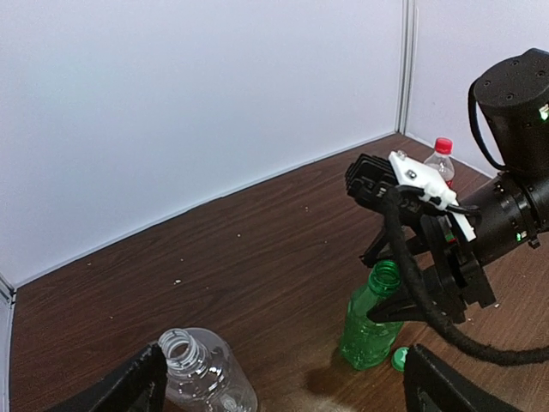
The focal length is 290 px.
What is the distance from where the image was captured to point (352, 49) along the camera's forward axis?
63.0 cm

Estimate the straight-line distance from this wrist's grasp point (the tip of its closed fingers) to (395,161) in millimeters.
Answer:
134

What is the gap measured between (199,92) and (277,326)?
0.436 metres

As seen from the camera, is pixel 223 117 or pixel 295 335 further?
pixel 223 117

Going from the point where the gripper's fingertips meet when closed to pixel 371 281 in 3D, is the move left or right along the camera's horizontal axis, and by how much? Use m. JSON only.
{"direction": "right", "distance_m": 0.076}

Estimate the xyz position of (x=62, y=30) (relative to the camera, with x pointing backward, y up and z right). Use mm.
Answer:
(-310, 302, -361)

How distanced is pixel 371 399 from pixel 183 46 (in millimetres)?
612

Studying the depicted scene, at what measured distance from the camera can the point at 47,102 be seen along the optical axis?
0.355 metres

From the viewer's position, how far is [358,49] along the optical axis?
640 mm

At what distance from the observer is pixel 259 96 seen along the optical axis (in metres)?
0.575

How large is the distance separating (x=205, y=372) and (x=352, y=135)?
0.728 meters

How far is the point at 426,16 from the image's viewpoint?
24.15 inches

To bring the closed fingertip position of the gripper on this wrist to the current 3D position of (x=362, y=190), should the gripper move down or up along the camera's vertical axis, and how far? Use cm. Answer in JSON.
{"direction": "up", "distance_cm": 6.7}

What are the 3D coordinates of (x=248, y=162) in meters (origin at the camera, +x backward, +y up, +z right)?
(-0.643, 0.118, -0.076)

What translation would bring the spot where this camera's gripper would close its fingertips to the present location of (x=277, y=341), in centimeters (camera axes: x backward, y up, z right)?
(-25.6, -11.0, -0.7)

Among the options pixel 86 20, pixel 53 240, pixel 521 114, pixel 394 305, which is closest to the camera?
pixel 521 114

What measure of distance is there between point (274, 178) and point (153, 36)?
40.0 centimetres

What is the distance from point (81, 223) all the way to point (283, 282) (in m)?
0.423

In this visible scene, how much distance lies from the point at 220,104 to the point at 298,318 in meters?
0.423

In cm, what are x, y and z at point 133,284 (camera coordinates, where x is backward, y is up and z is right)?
(-43.5, -11.8, -25.1)

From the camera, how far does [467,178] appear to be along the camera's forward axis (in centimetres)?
61.5

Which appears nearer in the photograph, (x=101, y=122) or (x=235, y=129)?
(x=101, y=122)

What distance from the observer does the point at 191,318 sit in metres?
0.381

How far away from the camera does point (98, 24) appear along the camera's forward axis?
0.341 meters

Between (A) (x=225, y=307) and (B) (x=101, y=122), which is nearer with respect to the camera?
(A) (x=225, y=307)

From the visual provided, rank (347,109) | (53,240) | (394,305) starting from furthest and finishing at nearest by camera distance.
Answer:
(347,109), (53,240), (394,305)

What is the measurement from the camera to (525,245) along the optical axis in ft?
1.384
